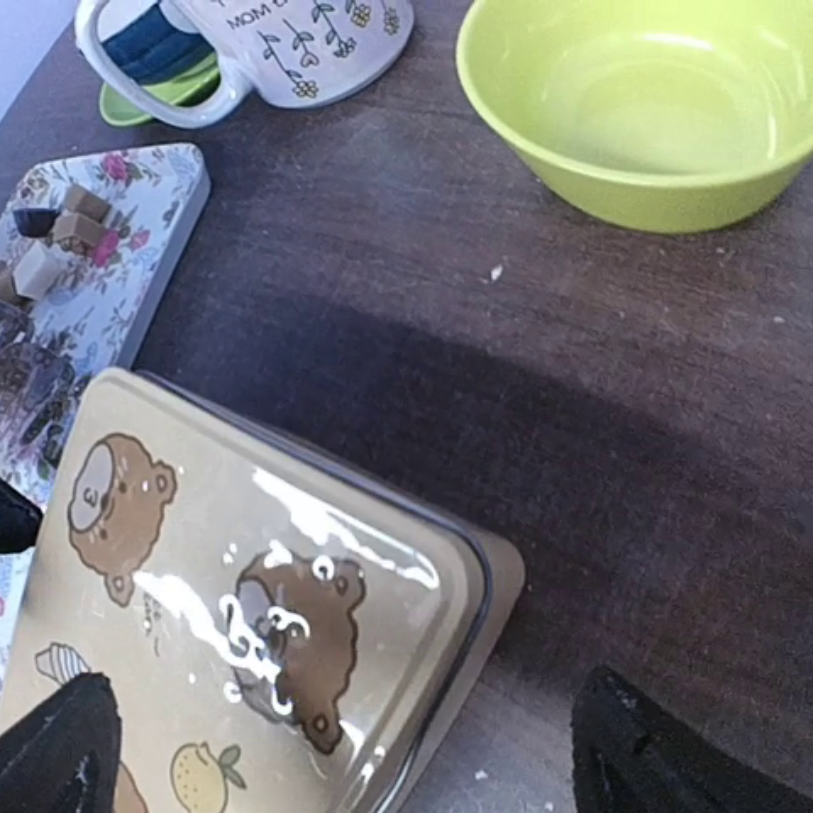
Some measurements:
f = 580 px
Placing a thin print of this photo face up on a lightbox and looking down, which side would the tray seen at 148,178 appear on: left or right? left
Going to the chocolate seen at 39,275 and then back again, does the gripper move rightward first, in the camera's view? no
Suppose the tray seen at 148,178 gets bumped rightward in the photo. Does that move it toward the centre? yes
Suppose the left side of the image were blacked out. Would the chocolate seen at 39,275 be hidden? yes
